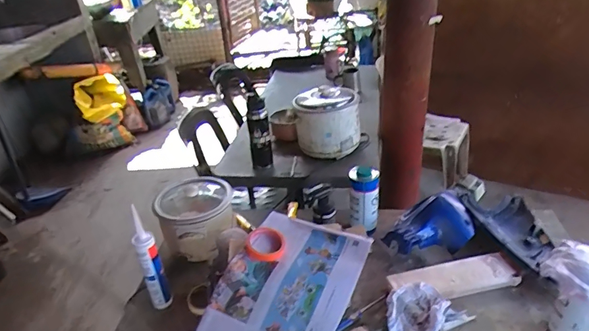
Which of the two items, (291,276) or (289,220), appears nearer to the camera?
(291,276)

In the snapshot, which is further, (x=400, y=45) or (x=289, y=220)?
(x=400, y=45)

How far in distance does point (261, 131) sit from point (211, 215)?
400 mm

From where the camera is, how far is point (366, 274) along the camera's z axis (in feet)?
3.719

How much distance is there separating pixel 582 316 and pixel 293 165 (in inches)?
35.62

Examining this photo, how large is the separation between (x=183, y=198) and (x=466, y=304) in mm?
777

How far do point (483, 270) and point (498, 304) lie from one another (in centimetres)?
9.2

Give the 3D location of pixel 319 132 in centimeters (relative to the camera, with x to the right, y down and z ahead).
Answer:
(8.4, -11.1, 145.9)

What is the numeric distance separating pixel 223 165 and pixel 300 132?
0.412m

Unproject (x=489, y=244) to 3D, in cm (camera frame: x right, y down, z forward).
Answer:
(53.9, 22.0, 118.2)

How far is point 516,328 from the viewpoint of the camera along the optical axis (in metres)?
0.986

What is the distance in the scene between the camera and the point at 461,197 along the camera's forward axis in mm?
1291

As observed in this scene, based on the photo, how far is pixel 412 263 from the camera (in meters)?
1.192

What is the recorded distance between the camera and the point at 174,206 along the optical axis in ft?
3.830

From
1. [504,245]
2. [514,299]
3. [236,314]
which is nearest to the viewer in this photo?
[236,314]

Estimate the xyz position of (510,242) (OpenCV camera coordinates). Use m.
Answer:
(0.605, 0.217, 1.195)

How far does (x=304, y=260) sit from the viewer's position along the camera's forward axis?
0.972 metres

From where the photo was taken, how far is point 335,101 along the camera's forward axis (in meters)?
1.525

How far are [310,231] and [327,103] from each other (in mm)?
614

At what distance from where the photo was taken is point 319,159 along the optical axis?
1.519 metres

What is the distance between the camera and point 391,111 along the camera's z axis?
5.260ft

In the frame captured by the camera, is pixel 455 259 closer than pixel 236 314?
No

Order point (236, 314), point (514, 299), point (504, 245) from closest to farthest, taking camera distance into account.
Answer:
point (236, 314)
point (514, 299)
point (504, 245)
